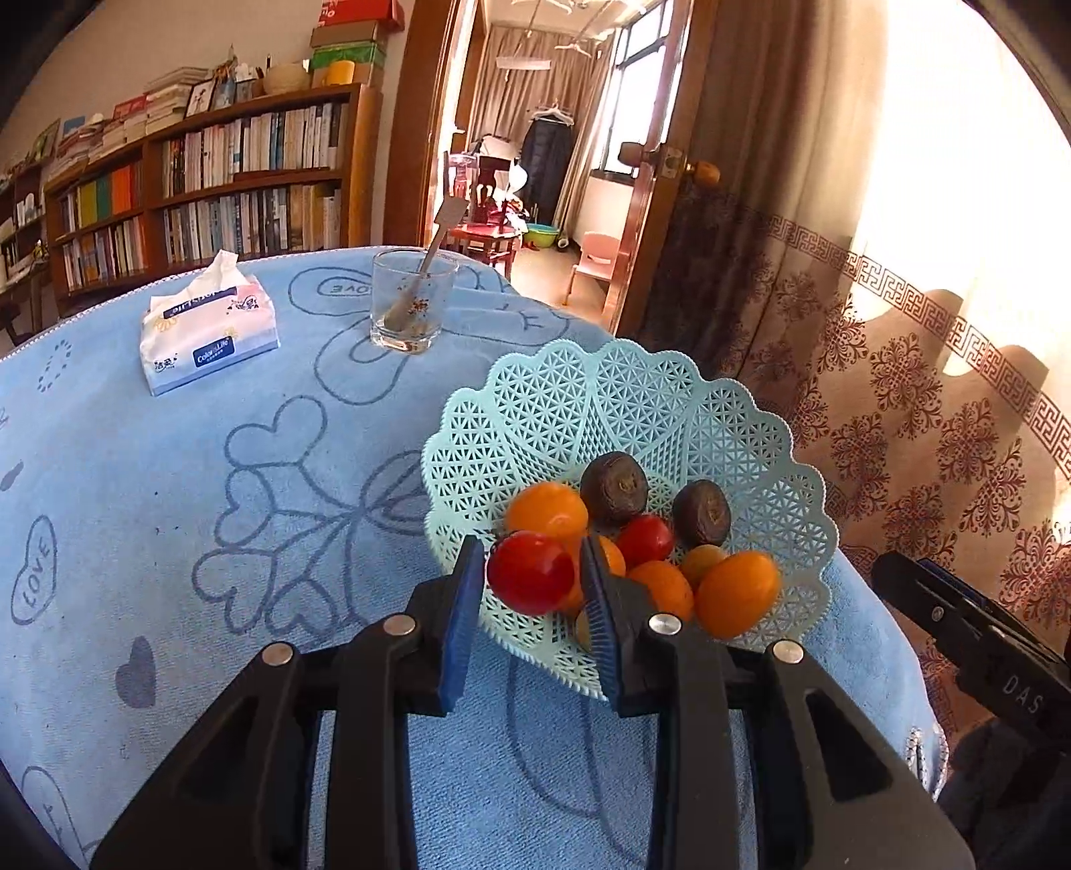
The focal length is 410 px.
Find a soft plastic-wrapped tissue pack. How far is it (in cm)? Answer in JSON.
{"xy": [199, 330], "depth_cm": 23.6}
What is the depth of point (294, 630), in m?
0.149
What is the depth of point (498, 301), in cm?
41.8
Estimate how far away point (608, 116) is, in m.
3.260
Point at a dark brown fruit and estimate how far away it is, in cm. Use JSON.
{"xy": [701, 508], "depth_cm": 20.7}
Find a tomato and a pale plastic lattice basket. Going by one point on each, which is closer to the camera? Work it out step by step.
Tomato: pixel (529, 569), depth ≈ 11.0 cm
Pale plastic lattice basket: pixel (548, 412), depth ≈ 25.4 cm
Depths: 11.0 < 25.4
Closer to the camera: tomato
